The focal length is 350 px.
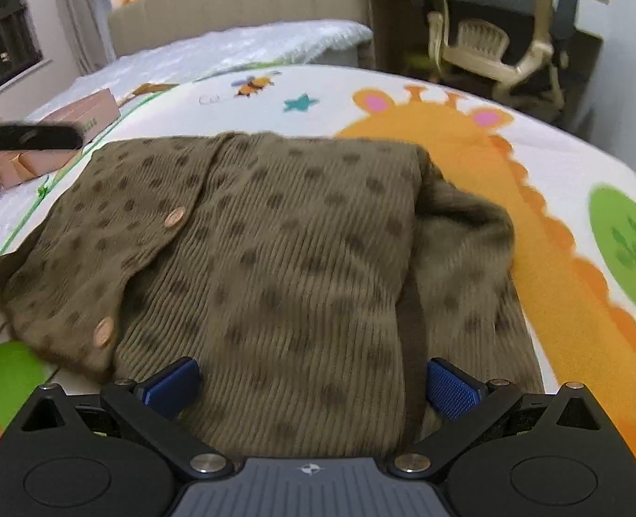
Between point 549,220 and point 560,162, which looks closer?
point 549,220

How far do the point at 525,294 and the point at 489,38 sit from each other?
1.046 metres

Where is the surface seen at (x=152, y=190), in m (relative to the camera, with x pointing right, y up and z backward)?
(-0.110, 0.047, -0.213)

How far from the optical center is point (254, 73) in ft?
1.594

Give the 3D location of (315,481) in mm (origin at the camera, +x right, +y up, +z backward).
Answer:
(0, -35, -48)

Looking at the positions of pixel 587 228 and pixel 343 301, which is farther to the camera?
pixel 587 228

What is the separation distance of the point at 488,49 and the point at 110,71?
4.940 feet

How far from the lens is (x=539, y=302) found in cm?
17.1

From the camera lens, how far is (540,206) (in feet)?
0.750

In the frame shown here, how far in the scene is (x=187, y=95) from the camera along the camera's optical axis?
1.597 feet

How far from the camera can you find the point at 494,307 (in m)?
0.158

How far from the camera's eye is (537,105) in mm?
871

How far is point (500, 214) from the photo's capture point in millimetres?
192

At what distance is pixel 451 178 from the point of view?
0.264 m

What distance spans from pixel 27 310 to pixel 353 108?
0.368 metres

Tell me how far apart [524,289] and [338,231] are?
0.384ft

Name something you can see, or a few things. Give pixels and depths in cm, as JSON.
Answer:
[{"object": "cardigan", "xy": [283, 253], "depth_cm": 15.6}, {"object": "play mat", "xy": [561, 244], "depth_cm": 19.9}, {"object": "pink box", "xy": [103, 110], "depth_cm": 51.4}]

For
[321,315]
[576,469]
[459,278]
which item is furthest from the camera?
[459,278]
